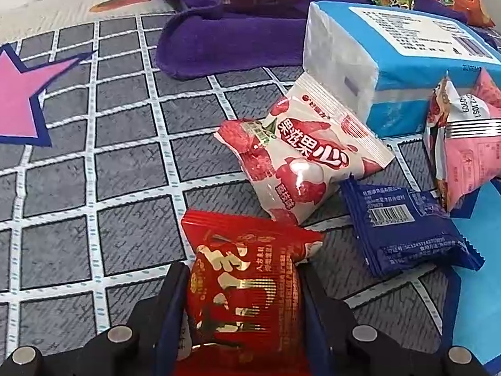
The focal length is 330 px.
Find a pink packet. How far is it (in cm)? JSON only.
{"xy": [473, 134], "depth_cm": 13.9}
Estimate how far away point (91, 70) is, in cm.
22.6
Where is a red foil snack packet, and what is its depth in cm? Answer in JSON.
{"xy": [241, 329], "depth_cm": 9.1}
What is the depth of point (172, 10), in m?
0.308
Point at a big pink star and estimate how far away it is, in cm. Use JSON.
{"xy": [1, 110], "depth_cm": 19.7}
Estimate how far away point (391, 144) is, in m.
0.181
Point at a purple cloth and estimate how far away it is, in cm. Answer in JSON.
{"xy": [226, 31], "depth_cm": 20.6}
